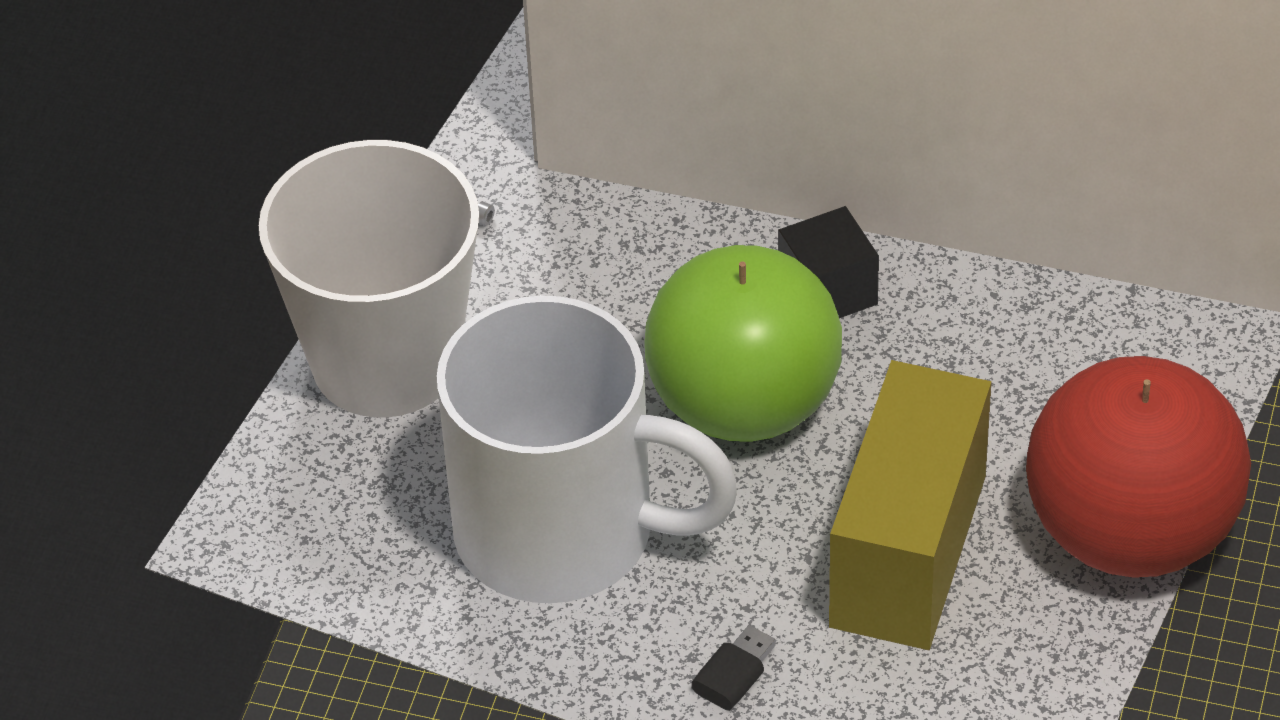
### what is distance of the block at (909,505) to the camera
1.40 meters

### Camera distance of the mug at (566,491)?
1.40 meters

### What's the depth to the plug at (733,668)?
1.42 meters

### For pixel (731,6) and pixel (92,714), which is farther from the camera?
pixel (92,714)

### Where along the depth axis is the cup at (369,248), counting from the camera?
1.53 meters

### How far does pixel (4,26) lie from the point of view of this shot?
2.74 meters

